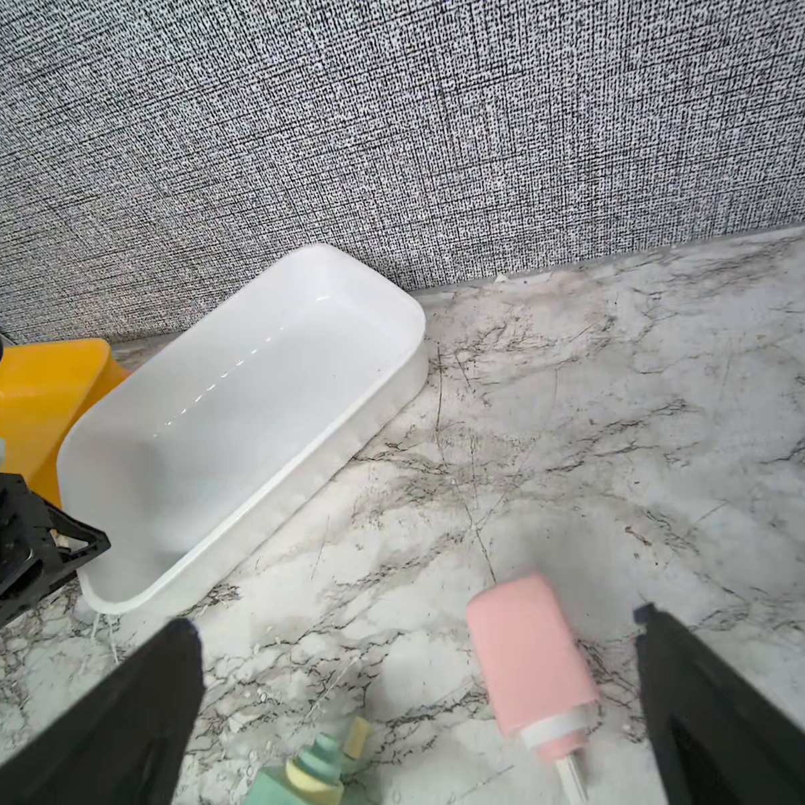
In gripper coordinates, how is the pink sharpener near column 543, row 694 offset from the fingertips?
right 6.1cm; down 13.7cm; forward 7.5cm

